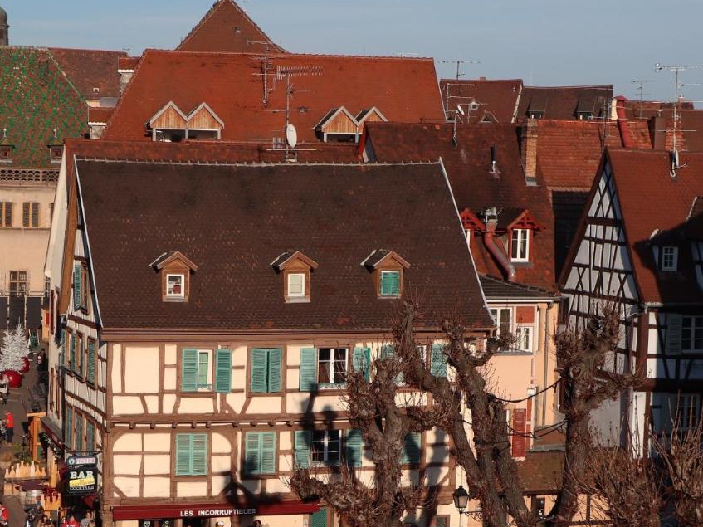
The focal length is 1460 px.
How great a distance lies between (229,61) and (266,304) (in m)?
25.9

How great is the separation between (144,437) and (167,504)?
1.79 meters

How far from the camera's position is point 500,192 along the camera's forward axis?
4820 cm

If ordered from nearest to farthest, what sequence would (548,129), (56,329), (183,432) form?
(183,432) → (56,329) → (548,129)

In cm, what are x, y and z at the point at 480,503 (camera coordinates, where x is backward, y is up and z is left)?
(-2721, -446, -240)

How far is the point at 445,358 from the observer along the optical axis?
118 ft

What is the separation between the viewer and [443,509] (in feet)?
128

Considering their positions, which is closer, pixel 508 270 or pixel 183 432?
pixel 183 432

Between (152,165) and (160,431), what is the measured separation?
24.9 ft

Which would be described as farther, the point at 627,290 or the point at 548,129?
the point at 548,129

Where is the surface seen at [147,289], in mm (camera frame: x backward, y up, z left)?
(-36768, -651, 5173)

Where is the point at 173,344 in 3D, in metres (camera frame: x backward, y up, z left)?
(-36.38, -2.02, 4.45)

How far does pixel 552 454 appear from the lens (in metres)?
40.8

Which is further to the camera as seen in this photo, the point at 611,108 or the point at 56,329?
the point at 611,108

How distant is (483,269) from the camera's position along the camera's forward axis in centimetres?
4639

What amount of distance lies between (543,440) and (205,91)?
24097 mm

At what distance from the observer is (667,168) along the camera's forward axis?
4523 cm

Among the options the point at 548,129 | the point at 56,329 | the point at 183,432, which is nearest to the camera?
the point at 183,432

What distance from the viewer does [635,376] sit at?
29.5 meters

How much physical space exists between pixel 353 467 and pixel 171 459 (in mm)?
4717

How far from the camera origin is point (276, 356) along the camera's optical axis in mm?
37151

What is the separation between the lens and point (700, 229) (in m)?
43.0

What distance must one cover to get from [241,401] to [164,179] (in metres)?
6.67
